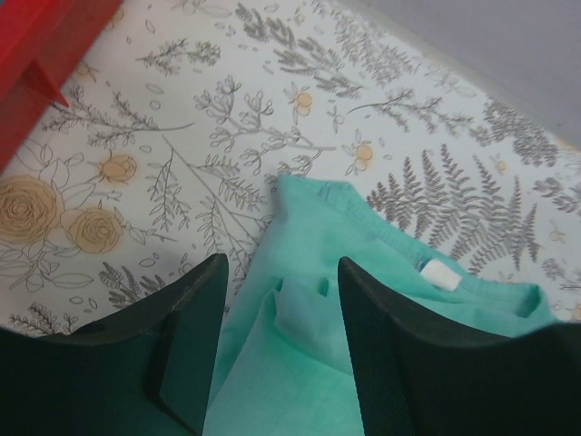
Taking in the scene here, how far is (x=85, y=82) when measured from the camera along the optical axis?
0.720 feet

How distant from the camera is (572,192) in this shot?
30.6 cm

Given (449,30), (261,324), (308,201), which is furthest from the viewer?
(449,30)

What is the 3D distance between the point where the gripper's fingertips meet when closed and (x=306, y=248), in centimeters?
7.3

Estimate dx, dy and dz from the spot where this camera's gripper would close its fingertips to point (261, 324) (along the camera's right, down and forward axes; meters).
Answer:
(-0.010, 0.038, 0.044)

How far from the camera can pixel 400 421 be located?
0.07 metres

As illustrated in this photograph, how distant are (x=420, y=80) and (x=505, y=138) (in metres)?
0.09

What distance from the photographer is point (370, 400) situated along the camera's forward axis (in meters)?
0.09

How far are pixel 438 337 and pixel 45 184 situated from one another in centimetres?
22.0

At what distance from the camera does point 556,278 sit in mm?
284

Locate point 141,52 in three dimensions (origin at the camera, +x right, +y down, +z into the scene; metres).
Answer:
(-0.093, -0.111, 0.232)

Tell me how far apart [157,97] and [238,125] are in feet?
0.18

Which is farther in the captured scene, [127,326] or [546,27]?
[546,27]

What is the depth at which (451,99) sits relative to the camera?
0.29 metres

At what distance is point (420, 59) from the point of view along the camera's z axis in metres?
0.29

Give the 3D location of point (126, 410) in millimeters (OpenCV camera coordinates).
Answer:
(-28, 33, 62)

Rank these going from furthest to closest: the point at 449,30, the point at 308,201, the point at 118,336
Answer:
the point at 449,30 → the point at 308,201 → the point at 118,336

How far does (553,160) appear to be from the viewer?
1.008 ft

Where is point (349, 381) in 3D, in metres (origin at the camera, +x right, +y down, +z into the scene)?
(0.037, 0.090, 0.199)

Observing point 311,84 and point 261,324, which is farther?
point 311,84

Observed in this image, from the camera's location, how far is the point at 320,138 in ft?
0.83

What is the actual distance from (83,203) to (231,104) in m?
0.11

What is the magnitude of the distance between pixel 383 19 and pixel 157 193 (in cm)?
22.8

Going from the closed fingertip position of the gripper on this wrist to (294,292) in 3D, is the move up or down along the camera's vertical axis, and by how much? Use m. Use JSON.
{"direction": "down", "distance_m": 0.021}

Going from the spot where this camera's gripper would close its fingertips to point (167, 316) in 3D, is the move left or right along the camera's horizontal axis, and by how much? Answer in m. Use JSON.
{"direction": "left", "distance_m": 0.026}

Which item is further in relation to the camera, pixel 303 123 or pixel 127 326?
pixel 303 123

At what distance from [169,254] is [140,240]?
0.02 metres
